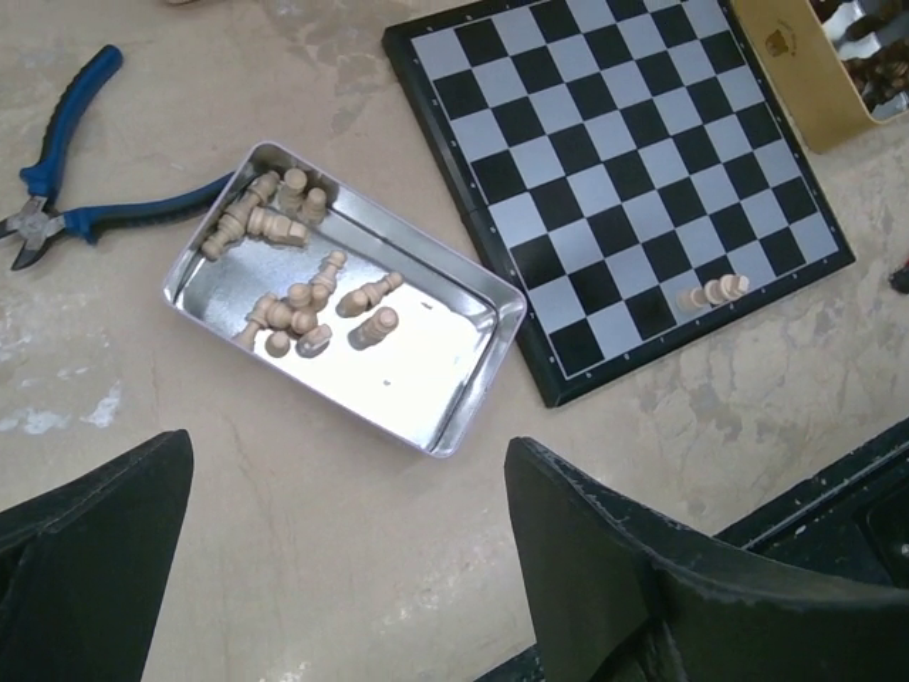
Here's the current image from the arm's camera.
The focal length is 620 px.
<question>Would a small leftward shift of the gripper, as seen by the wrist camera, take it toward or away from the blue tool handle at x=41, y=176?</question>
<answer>toward</answer>
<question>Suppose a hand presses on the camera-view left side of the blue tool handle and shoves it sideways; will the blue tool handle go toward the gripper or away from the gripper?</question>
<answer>toward the gripper</answer>
